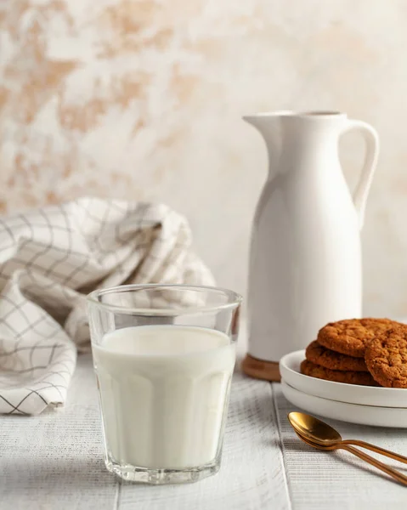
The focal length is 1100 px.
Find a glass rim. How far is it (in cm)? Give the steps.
Position in the image: (164, 312)
Edges: (86, 298), (242, 298)
Apparent span = 242 - 86 = 156 px
Actual span ≈ 8.9 cm
Depth = focal length * actual span / apparent span = 1100 * 8.9 / 156 = 62.8 cm
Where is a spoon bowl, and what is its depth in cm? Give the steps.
Position in the image: (313, 429)
Edges: (288, 416), (339, 441)
Apparent span = sqrt((339 - 288)^2 + (441 - 416)^2) = 57 px
Actual span ≈ 3.5 cm
Depth = focal length * actual span / apparent span = 1100 * 3.5 / 57 = 67.5 cm
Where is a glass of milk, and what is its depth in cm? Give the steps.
Position in the image: (163, 376)
Edges: (163, 285), (163, 482)
Apparent span = 482 - 285 = 197 px
Actual span ≈ 11.0 cm
Depth = focal length * actual span / apparent span = 1100 * 11.0 / 197 = 61.4 cm
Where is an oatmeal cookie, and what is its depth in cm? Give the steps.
Position in the image: (353, 334)
Edges: (318, 342), (406, 325)
Apparent span = sqrt((406 - 318)^2 + (342 - 325)^2) = 90 px
Actual span ≈ 5.8 cm
Depth = focal length * actual span / apparent span = 1100 * 5.8 / 90 = 70.9 cm
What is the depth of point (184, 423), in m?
0.610
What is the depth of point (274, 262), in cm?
79.9
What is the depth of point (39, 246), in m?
0.881
